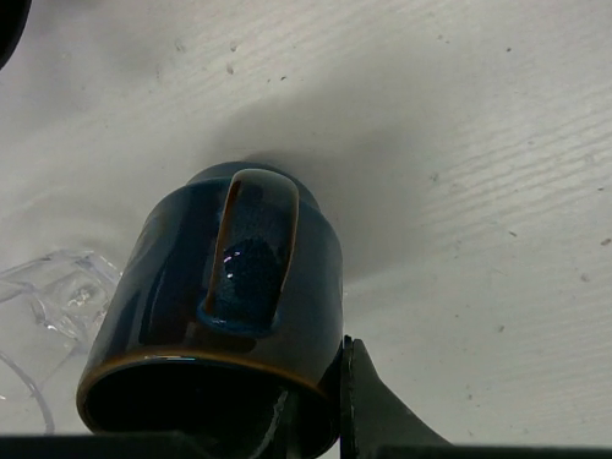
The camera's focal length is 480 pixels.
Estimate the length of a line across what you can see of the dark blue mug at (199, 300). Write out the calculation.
Physical span ≈ 5.7 cm
Edges: (118, 289), (342, 321)
Span in pixels = √((342 - 118)² + (321 - 289)²) = 226 px
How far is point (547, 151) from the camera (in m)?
0.159
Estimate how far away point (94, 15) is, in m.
0.156
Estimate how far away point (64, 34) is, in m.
0.160
